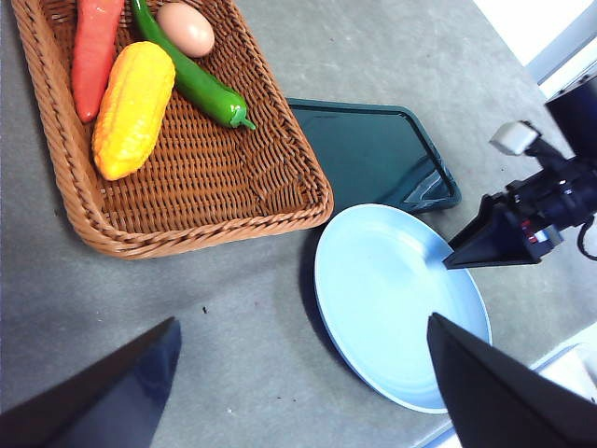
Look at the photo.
- If the camera had to face away from the corn, which way would it rotate, right or left?
a: left
b: right
- b: right
- Swinging the camera left or right: which one points it more away from the corn?
a: right
b: left
- a: right
